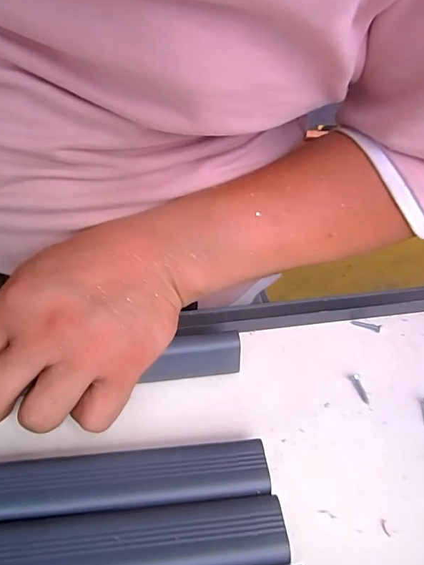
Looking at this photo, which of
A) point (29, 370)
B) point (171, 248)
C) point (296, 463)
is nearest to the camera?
point (29, 370)

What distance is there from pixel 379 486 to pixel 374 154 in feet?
0.598

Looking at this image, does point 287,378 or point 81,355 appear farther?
point 287,378

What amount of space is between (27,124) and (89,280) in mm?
85

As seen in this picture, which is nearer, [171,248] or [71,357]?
[71,357]

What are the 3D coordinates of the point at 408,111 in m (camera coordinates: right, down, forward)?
(0.101, -0.087, 0.226)

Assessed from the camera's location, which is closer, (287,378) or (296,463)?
(296,463)

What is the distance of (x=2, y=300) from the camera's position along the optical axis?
0.654 feet

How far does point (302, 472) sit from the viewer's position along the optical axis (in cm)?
21.4

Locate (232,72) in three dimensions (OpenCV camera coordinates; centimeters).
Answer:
(0.9, -8.9, 18.6)

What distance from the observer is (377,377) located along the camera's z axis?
0.264 m

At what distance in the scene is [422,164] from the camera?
24.4 centimetres

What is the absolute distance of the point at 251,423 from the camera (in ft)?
0.768

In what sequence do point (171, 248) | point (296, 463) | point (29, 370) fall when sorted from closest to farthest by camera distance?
point (29, 370) → point (296, 463) → point (171, 248)

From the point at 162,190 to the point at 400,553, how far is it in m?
0.223

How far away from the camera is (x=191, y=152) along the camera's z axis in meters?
0.256

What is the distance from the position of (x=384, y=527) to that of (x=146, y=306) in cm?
15.7

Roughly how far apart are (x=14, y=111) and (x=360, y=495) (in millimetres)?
257

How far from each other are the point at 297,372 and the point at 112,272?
0.131 meters

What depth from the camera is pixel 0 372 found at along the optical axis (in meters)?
0.188

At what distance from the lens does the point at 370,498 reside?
20.5 centimetres

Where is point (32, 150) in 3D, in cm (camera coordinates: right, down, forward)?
(-9.4, -6.8, 22.2)

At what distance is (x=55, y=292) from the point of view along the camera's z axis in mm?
200
